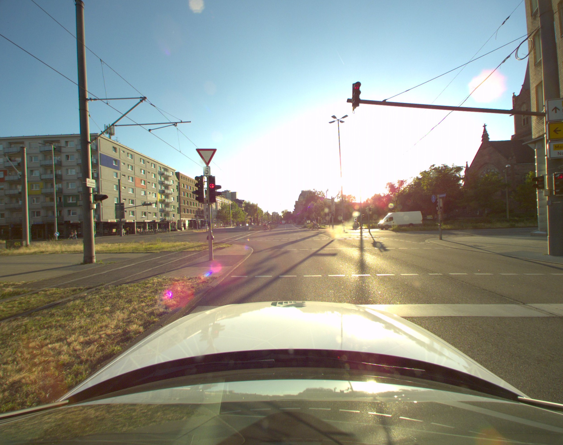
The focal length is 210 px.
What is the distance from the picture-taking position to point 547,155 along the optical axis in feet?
26.1

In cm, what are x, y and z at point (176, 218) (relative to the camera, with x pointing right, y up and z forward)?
(-3740, 78, 7245)

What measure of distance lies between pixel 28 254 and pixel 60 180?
4477 cm

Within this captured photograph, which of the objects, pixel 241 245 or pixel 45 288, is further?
pixel 241 245

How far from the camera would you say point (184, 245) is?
15602 millimetres

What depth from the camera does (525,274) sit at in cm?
578

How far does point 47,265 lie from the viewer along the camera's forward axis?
8559 mm

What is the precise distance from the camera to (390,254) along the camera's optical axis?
31.1 ft

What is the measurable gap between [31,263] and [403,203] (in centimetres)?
8139

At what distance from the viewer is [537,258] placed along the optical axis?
8031mm

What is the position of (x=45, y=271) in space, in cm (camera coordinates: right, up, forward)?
(-856, -178, 753)

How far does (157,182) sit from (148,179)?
4100mm

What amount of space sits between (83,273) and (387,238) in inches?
730

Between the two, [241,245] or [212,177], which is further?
[241,245]

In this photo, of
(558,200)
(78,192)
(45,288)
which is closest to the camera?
(45,288)

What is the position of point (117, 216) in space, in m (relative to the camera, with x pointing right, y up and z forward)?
(-34.90, 0.97, 43.87)

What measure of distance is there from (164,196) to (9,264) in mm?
64668

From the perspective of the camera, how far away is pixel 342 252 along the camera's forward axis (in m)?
10.3

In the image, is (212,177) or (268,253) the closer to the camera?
(212,177)

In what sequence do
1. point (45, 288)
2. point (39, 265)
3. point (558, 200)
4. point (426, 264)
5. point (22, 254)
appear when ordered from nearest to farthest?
point (45, 288) → point (426, 264) → point (39, 265) → point (22, 254) → point (558, 200)

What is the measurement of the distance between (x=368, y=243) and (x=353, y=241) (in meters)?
1.25

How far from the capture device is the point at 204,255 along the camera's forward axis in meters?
10.4

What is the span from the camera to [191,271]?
22.2 feet
